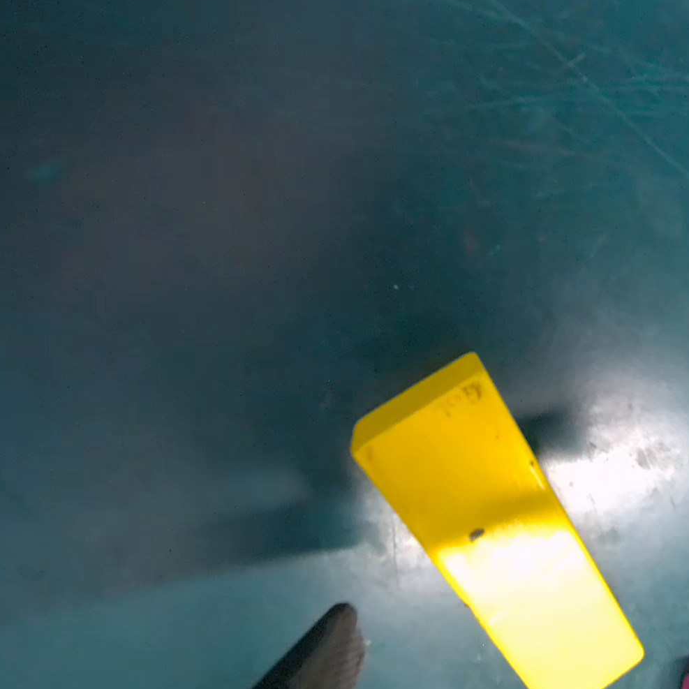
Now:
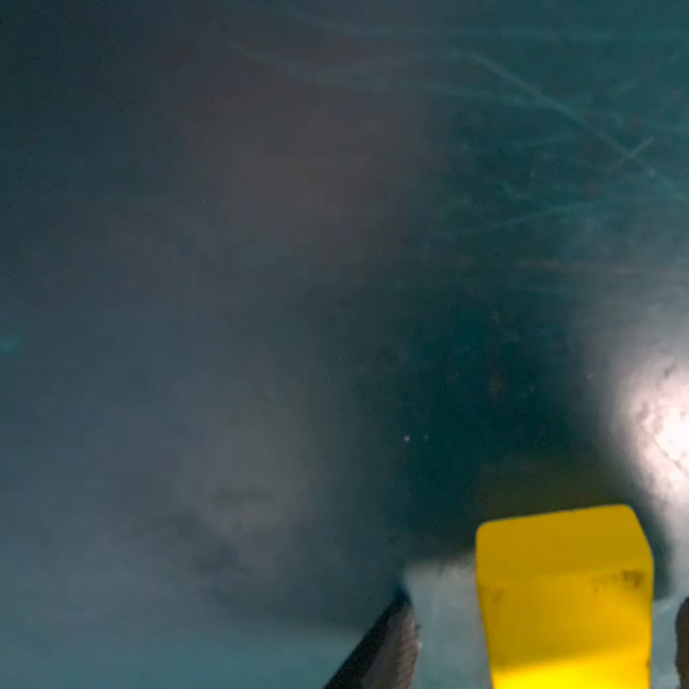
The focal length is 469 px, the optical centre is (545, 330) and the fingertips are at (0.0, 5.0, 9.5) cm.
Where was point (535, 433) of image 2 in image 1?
[499, 287]
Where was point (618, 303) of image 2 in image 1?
[563, 180]
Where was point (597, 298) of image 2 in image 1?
[548, 174]
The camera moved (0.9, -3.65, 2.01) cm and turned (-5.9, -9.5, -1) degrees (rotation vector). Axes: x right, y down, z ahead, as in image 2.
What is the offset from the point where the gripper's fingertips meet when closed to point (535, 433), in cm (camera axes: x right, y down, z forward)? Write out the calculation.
Match in image 1: (499, 287)
Lens distortion: small
With the camera's turn undone = (499, 287) rotated by (5.9, 9.5, 1) degrees = (578, 238)
Disparity in y = 238 - 433 = -195 px
Pixels from centre = 238 - 330 = -92 px
Depth = (focal length * move down - pixels from centre * move ahead) / disparity = (469 * (-3.65) - (-92) * 2.01) / (-195) = (-1711.85 - (-184.92)) / (-195) = -1526.93 / (-195) = 7.8 cm
Right of the camera = (x - centre x) * depth / focal length = (535 - 545) * 7.8 / 469 = -0.2 cm
Down from the camera = (y - centre y) * depth / focal length = (433 - 330) * 7.8 / 469 = 1.7 cm
Offset = (right, down, depth) - fingertips = (-0.2, 1.7, 7.8) - (0.0, 5.0, 9.5) = (-0.2, -3.3, -1.7) cm
Would the fingertips close on that exact spot? no
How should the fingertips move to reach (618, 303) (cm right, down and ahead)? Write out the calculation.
Match in image 1: (563, 180)
Lens distortion: small
With the camera's turn undone = (563, 180) rotated by (5.9, 9.5, 1) degrees = (648, 122)
Disparity in y = 122 - 303 = -181 px
Pixels from centre = 122 - 330 = -208 px
Depth = (focal length * move down - pixels from centre * move ahead) / disparity = (469 * (-3.65) - (-208) * 2.01) / (-181) = (-1711.85 - (-418.08)) / (-181) = -1293.77 / (-181) = 7.1 cm
Right of the camera = (x - centre x) * depth / focal length = (618 - 545) * 7.1 / 469 = 1.1 cm
Down from the camera = (y - centre y) * depth / focal length = (303 - 330) * 7.1 / 469 = -0.4 cm
Offset = (right, down, depth) - fingertips = (1.1, -0.4, 7.1) - (0.0, 5.0, 9.5) = (1.1, -5.4, -2.4) cm
Would the fingertips close on that exact spot? no
